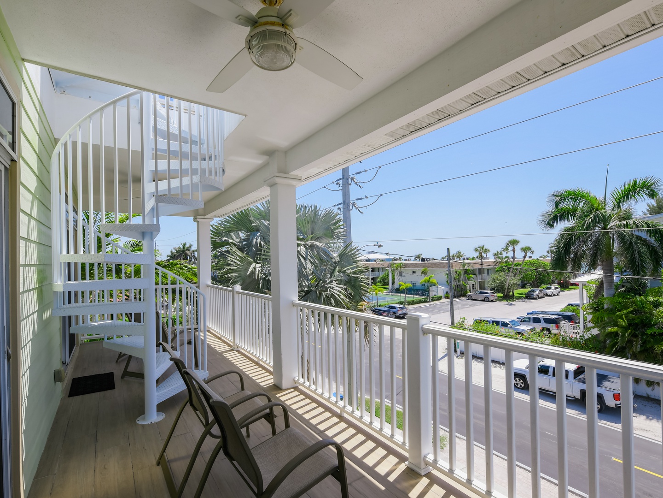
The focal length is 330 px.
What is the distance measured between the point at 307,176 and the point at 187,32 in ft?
6.75

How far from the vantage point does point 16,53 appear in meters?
1.89

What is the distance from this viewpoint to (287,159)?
3.67m

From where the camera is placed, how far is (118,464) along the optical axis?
2.24m

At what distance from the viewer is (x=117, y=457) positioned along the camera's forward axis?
7.62ft

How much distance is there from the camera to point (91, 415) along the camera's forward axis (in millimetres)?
2987

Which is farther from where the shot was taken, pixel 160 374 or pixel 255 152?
pixel 255 152

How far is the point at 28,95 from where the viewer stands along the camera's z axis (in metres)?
2.18

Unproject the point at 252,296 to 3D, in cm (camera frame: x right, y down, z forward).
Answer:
(-107, 64, 456)

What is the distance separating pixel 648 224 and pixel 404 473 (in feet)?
25.5

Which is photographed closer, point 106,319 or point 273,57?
point 273,57

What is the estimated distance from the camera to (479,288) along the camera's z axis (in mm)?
8982

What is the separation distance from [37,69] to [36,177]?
2.63 feet

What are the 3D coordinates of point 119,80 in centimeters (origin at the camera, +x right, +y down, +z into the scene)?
(-145, -115, 231)

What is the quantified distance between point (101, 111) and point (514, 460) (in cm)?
367

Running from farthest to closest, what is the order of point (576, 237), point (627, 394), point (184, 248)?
point (184, 248) > point (576, 237) > point (627, 394)

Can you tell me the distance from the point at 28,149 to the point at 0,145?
746 millimetres

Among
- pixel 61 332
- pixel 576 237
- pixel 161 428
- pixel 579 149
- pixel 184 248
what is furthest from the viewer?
pixel 184 248

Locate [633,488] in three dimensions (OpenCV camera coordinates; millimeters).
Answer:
(1125, 890, 1231)

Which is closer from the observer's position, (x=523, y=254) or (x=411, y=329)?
(x=411, y=329)

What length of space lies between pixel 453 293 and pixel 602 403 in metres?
5.04

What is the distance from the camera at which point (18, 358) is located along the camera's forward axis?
5.70 ft

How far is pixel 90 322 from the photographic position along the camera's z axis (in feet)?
12.1
